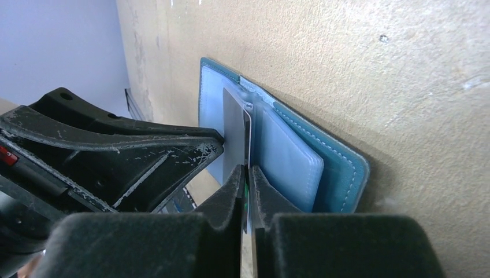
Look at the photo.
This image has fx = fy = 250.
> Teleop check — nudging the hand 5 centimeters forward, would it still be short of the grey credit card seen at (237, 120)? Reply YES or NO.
NO
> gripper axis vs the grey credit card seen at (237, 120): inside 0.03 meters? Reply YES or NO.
YES
